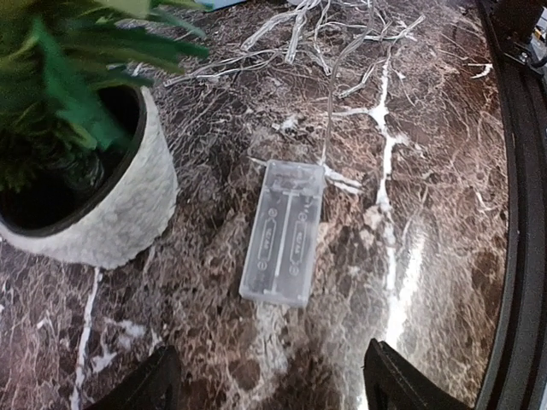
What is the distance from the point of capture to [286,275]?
0.485 feet

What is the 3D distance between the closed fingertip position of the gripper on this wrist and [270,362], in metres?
0.045

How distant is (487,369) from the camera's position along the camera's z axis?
4.50 inches

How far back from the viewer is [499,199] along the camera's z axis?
0.522 feet

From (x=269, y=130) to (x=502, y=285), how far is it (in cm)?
18.3

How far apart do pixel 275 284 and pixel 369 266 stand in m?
0.052

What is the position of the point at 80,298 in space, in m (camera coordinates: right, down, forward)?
(-0.113, 0.057, 0.148)

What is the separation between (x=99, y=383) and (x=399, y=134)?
24.8 centimetres

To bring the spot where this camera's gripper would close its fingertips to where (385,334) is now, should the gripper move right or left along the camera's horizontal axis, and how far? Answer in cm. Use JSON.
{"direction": "right", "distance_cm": 5.8}

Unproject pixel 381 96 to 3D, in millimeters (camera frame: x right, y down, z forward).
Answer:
(89, -84, 203)

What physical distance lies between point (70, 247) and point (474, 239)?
0.215 m

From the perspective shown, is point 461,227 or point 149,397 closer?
point 149,397

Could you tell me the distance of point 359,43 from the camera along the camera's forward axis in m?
0.237

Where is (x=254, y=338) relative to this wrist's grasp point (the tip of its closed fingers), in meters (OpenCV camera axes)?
(-0.008, 0.012, 0.044)

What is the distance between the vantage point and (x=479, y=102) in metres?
0.200

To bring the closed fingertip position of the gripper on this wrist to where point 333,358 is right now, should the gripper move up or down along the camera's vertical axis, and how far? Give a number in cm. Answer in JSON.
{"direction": "down", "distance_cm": 2.1}

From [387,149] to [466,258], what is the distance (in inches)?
3.41

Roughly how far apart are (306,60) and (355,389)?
0.784 feet

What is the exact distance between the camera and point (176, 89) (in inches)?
8.68

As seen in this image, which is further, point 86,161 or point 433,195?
point 433,195

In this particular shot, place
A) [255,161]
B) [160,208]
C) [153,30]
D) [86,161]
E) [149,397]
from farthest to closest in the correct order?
[153,30]
[255,161]
[160,208]
[86,161]
[149,397]

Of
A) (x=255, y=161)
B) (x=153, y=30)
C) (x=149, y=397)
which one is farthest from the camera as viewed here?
(x=153, y=30)

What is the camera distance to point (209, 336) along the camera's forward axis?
138 millimetres

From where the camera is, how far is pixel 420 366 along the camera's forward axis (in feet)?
0.401

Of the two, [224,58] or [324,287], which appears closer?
[324,287]

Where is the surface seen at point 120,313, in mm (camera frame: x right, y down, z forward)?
(-82, 61, 144)

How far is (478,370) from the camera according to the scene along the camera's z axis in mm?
115
